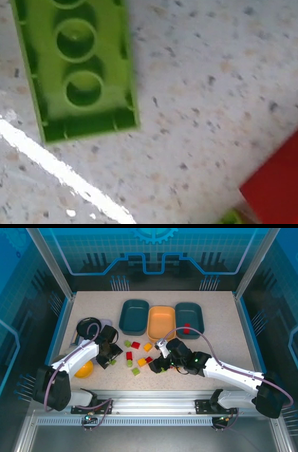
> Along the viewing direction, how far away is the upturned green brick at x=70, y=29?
Around 11.9 cm.
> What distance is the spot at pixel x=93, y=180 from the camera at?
It's roughly 15.5 cm from the lens.
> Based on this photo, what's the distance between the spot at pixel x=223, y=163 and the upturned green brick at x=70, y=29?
8.1 cm
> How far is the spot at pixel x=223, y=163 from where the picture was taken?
16.4 cm.
